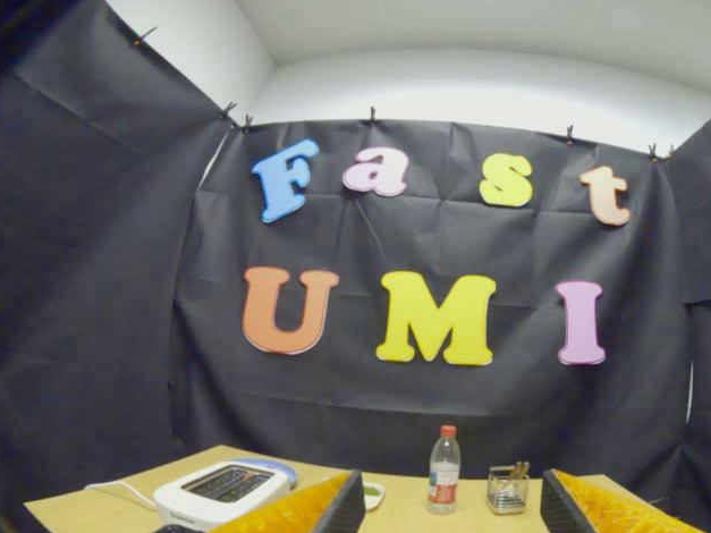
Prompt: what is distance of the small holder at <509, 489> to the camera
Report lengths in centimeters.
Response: About 56.8 centimeters.

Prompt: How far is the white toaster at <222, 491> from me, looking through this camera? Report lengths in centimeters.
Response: 36.0 centimeters or so.

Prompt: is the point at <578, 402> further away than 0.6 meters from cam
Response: yes

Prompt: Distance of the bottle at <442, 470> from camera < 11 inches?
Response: no

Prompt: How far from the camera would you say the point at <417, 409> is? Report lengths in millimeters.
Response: It's about 988 millimeters away.

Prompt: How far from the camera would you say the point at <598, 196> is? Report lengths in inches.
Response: That's 43.4 inches.

